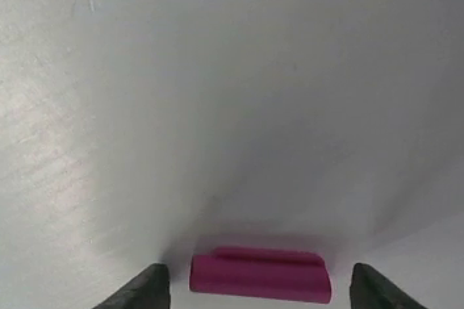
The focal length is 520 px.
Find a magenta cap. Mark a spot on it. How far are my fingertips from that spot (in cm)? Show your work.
Where the fingertips would meet: at (259, 271), depth: about 14.9 cm
Magenta cap: at (260, 275), depth: about 14.7 cm
Forward = object depth - fingertip depth = 14.7 - 14.9 = -0.2 cm
Right of the fingertips: about 0.1 cm
Down from the fingertips: about 0.1 cm
Total distance = sqrt(forward^2 + right^2 + down^2) = sqrt((-0.2)^2 + 0.1^2 + 0.1^2) = 0.2 cm
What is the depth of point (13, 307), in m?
0.15
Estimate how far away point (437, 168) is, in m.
0.15
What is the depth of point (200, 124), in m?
0.13
